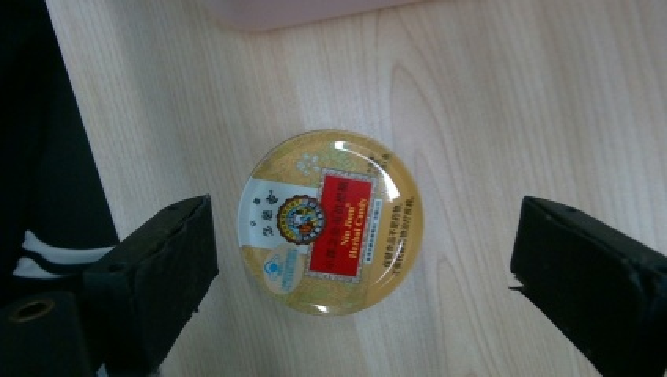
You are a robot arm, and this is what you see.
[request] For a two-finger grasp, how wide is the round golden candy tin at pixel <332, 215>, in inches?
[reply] 2.7
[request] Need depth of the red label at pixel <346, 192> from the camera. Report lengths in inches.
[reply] 5.0
